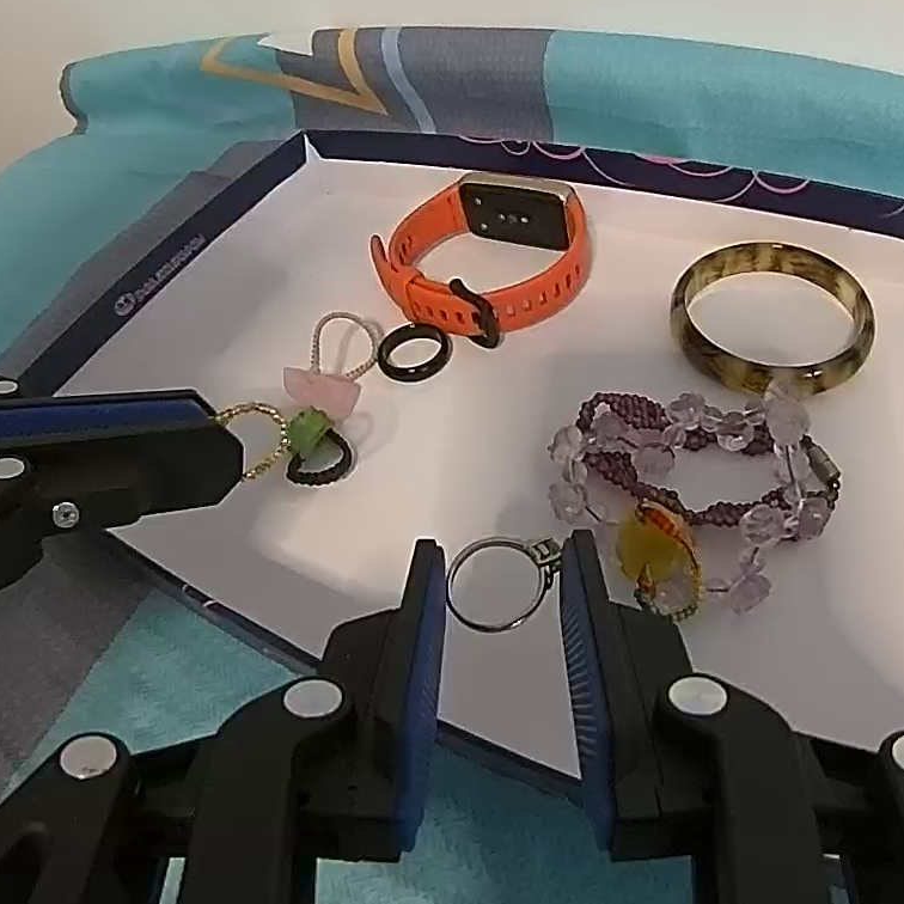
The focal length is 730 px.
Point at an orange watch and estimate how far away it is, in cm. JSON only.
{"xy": [514, 209], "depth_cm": 24.3}
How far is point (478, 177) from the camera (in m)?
0.248
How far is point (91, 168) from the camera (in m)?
0.405
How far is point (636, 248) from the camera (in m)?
0.240
